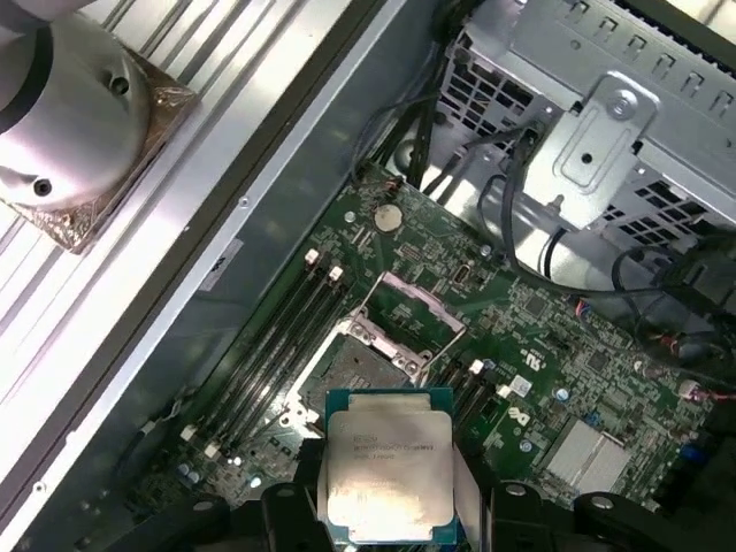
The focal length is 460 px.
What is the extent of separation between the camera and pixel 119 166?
1.126ft

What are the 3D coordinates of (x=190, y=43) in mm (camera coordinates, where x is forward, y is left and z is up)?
(370, 143, 195)

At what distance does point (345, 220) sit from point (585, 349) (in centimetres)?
19.5

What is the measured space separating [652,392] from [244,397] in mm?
289

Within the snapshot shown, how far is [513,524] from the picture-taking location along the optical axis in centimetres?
9.6

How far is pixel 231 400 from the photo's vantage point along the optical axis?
32.2cm

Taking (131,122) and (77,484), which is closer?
(77,484)

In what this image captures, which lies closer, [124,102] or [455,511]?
[455,511]

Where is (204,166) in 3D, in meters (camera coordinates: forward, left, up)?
(0.363, 0.128, 0.092)

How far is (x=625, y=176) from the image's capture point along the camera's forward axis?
249mm

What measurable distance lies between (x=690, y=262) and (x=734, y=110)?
0.09m

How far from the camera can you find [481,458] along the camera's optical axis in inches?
5.39

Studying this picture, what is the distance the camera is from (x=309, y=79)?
0.19 meters

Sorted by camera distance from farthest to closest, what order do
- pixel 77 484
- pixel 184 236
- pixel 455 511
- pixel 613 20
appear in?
pixel 613 20
pixel 77 484
pixel 184 236
pixel 455 511

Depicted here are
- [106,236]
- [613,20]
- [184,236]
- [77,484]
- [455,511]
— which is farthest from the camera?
[106,236]

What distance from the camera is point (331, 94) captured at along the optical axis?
187 mm

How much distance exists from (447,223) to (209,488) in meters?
0.25

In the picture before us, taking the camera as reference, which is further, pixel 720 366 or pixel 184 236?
pixel 720 366

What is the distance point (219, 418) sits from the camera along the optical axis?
1.054ft

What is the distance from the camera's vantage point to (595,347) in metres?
0.32

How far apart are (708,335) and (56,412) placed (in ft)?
1.23

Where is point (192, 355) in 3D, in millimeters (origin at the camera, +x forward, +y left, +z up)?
(278, 105, -46)
